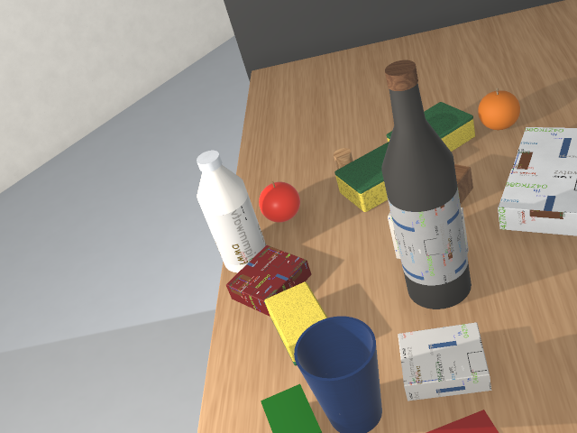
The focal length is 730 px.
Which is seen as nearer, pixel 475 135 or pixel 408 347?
pixel 408 347

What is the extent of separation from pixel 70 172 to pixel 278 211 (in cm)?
185.3

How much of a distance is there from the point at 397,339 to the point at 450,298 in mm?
79

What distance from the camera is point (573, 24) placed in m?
1.30

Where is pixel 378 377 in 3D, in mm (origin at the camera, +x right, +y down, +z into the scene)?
(90, 161, 732)

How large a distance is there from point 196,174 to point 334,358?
1.76m

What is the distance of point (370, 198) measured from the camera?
3.373 ft

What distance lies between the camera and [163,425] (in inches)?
65.69

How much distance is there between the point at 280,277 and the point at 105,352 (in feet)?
3.65

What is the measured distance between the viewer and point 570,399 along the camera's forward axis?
0.73m

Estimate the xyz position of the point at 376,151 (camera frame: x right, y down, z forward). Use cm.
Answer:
(12.9, -9.6, 107.8)

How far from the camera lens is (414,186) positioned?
75.5 cm

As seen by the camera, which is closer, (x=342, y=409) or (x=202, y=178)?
(x=342, y=409)

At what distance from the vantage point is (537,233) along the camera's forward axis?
92.1 cm

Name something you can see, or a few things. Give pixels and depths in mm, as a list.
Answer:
- sponge [294,314]: 864 mm
- box [444,362]: 771 mm
- bottle [228,212]: 940 mm

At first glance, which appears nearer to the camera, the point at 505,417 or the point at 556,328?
the point at 505,417

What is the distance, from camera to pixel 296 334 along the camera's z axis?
839 millimetres

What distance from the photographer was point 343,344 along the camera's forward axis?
0.76 metres
